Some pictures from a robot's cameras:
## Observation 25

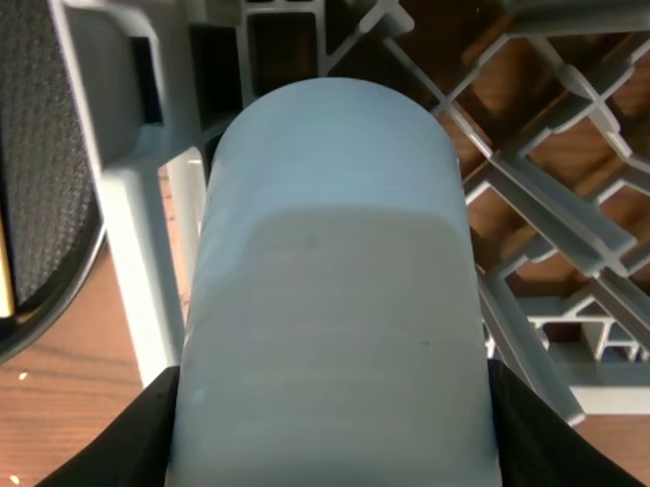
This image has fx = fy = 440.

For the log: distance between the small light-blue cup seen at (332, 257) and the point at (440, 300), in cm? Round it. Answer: I get 2 centimeters.
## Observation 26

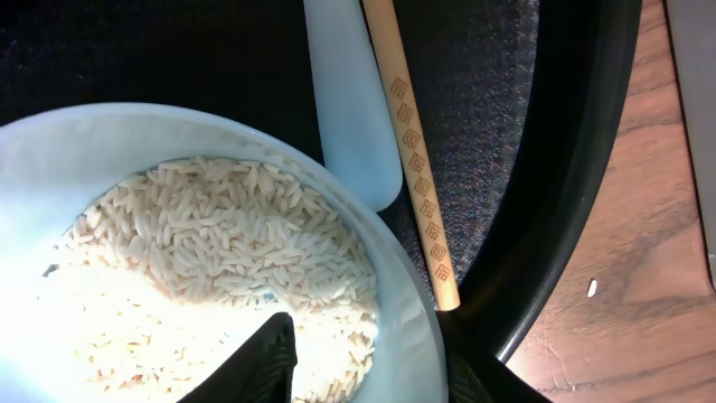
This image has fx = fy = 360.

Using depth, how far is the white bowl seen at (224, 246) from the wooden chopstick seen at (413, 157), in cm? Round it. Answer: They're about 6 centimeters apart.
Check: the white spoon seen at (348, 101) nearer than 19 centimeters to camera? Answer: yep
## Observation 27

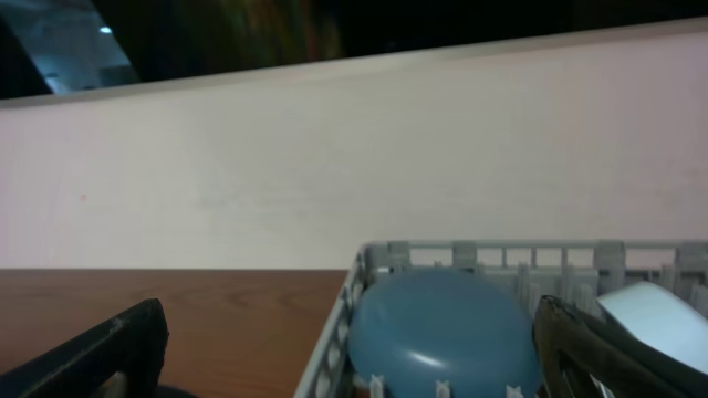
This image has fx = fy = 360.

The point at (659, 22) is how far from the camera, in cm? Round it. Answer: About 52 centimeters.
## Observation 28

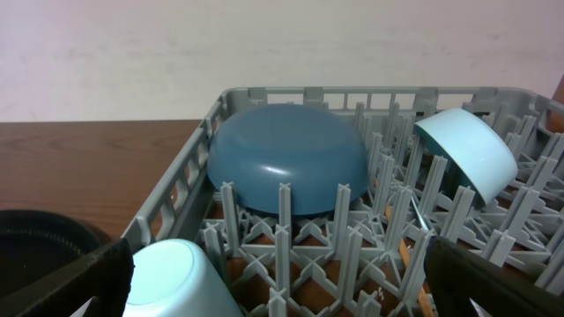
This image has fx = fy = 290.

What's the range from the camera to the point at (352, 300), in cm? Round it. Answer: Looks like 24 centimeters.
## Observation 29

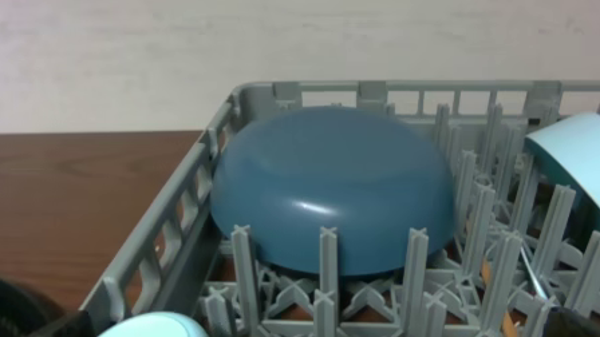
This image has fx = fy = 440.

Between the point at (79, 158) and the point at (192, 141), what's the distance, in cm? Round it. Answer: That's roughly 14 centimeters.
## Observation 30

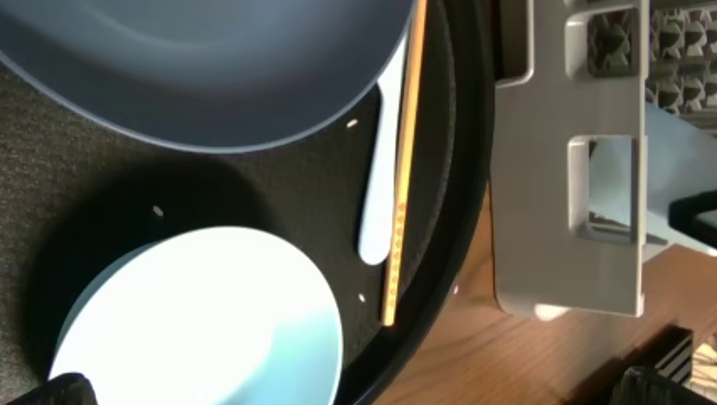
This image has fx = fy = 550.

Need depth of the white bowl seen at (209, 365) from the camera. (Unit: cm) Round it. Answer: Roughly 25 centimeters.
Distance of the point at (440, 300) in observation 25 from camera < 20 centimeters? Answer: yep
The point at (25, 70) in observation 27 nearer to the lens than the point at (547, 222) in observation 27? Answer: nope
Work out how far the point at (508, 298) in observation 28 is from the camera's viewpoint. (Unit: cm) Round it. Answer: Approximately 6 centimeters.
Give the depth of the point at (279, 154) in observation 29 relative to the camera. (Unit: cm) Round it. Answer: It's about 32 centimeters away.
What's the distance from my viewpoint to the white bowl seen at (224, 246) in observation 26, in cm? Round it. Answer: 10 centimeters or so.
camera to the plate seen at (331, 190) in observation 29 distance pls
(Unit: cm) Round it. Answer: The camera is 29 centimeters from the plate seen at (331, 190) in observation 29.
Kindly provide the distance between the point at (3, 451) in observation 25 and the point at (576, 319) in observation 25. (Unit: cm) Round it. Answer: Close to 33 centimeters.
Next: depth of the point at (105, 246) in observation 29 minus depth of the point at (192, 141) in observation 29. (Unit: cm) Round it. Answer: -20 centimeters.
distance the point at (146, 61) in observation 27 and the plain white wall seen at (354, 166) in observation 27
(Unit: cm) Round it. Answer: It's about 45 centimeters.
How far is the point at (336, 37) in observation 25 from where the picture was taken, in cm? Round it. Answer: Somewhere near 16 centimeters.
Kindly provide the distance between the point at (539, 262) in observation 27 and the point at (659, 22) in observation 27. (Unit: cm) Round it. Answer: approx 39 centimeters
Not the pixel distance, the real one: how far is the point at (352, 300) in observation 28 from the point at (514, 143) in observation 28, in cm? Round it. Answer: approx 31 centimeters
